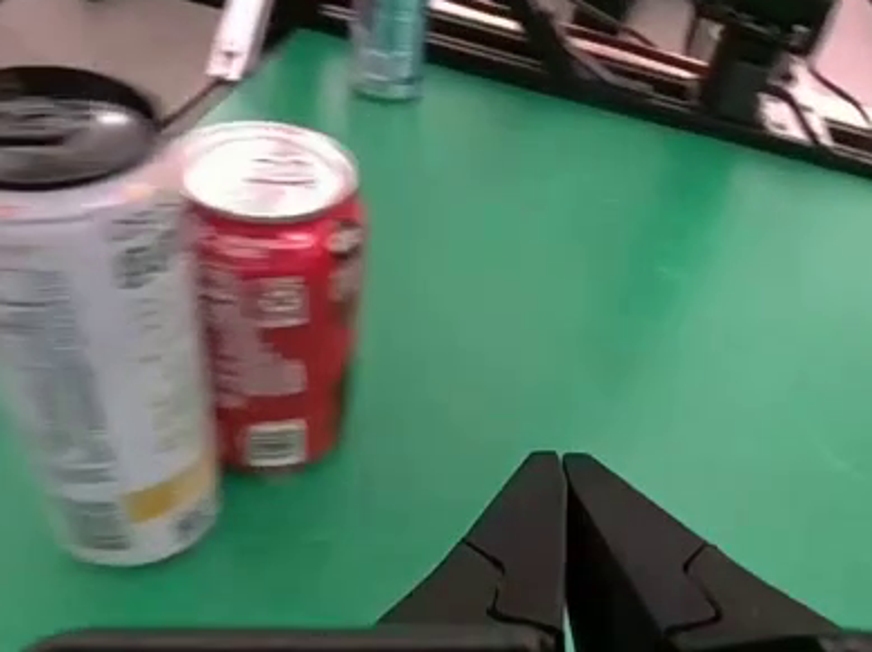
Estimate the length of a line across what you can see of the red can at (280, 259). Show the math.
Real span: about 12.6 cm
Edge pixels: (262, 124), (309, 461)
Span in pixels = sqrt((309 - 262)^2 + (461 - 124)^2) = 340 px
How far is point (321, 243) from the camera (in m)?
0.223
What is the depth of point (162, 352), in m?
0.196
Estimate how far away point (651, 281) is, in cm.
43.9
